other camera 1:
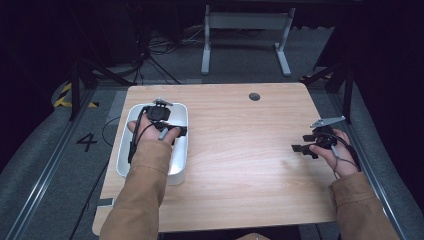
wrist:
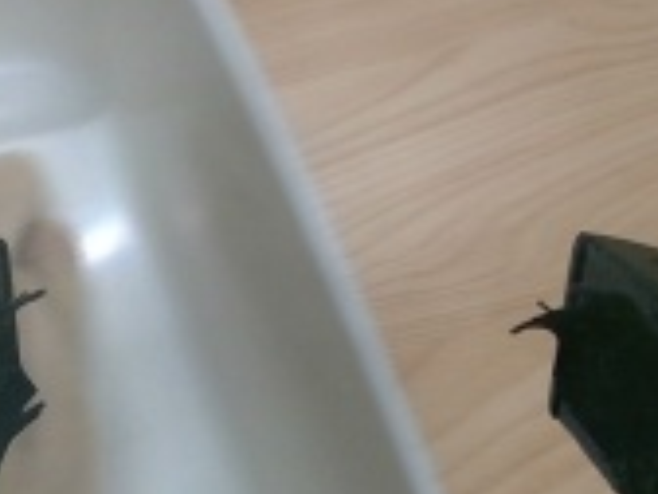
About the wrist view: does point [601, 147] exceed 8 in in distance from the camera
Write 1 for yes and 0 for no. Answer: 1
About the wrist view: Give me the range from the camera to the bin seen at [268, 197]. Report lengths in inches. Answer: Around 11.0 in.
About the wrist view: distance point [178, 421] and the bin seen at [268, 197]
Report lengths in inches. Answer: Approximately 3.2 in.
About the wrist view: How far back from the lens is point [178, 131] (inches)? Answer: It's roughly 11.0 in from the lens.
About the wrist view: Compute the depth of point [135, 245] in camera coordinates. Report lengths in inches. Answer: Close to 10.1 in.
